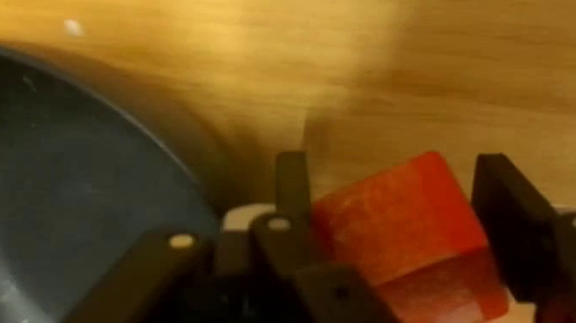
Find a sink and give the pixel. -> I can't answer that: there isn't a sink in the photo.
Tell me which of the surface at (179, 14) and the surface at (363, 238) sits nearer to the lens. Reply in plain English. -> The surface at (363, 238) is in front.
30 cm: is the surface at (559, 175) farther than that from the camera? -> nope
What is the depth value of the red-orange cube at (410, 227)? Roughly is fine. Reply in plain English. -> 14 cm.
